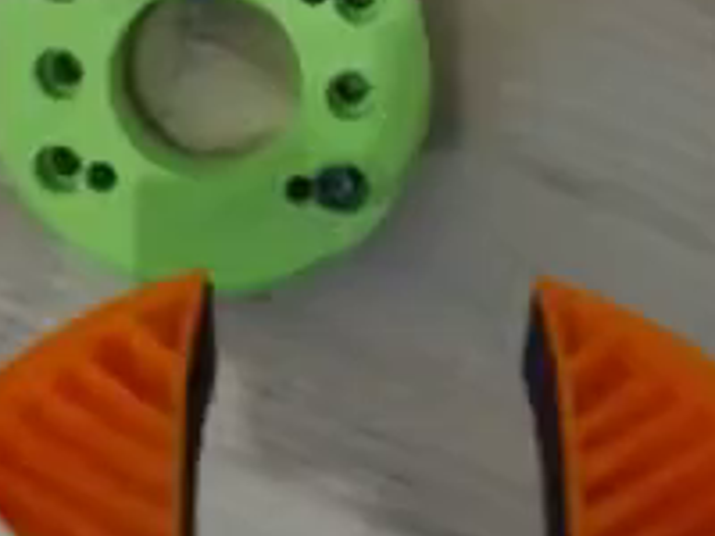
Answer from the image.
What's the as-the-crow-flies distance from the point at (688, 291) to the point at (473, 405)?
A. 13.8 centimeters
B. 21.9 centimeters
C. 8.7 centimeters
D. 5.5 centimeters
D
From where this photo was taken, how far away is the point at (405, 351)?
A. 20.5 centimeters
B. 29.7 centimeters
B
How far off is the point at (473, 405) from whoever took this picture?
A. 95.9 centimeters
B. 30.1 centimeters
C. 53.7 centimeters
B
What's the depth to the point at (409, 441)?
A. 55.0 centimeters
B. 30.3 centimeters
B
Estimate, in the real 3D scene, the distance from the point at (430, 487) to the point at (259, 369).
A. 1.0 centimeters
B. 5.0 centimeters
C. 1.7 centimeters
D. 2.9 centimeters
B
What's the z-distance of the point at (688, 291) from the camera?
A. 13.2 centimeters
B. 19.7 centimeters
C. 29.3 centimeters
C
